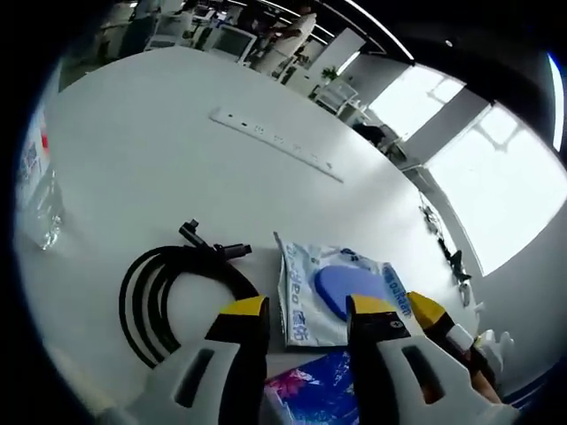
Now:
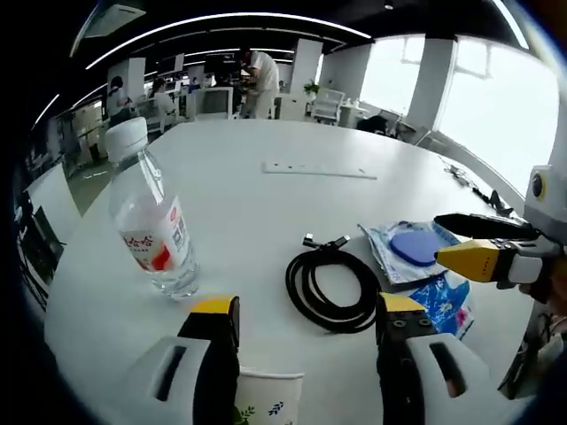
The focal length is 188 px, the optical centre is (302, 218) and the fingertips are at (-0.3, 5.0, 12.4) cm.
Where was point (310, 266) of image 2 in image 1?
[172, 269]
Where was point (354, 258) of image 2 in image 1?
[246, 281]
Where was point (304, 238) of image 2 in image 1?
[184, 223]
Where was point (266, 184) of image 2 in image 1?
[204, 134]
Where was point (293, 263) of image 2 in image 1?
[151, 255]
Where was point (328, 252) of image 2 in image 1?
[206, 258]
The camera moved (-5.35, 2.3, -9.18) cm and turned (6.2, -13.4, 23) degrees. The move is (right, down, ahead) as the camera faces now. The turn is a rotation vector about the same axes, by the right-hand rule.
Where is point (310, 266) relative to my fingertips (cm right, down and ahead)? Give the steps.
Same point in image 1: (172, 269)
Lens distortion: too large to triangulate
Depth ≈ 21.4 cm
Right of the camera ≈ 1.0 cm
Down from the camera ≈ 5.7 cm
From the fingertips = (right, down, depth) − fingertips = (1.0, 5.7, 21.4) − (-0.3, 5.0, 12.4) = (1.3, 0.7, 9.0) cm
Is that point where the fingertips would close? no
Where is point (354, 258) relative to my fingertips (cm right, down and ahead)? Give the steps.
Same point in image 1: (246, 281)
Lens distortion: small
Corrected for the turn = (246, 281) rotated by (-6.2, 13.4, -23) degrees = (322, 311)
Disparity in y = 311 − 258 = 53 px
Pixels from centre = 311 − 218 = 93 px
Depth = (focal length × move down − pixels from centre × move ahead) ÷ disparity = (188 × 2.3 − 93 × (-9.18)) ÷ 53 = (432.4 − (-853.74)) ÷ 53 = 1286.14 ÷ 53 = 24.3 cm
Right of the camera ≈ 7.1 cm
Down from the camera ≈ 5.4 cm
From the fingertips = (right, down, depth) − fingertips = (7.1, 5.4, 24.3) − (-0.3, 5.0, 12.4) = (7.4, 0.4, 11.9) cm
Is that point where the fingertips would close? no
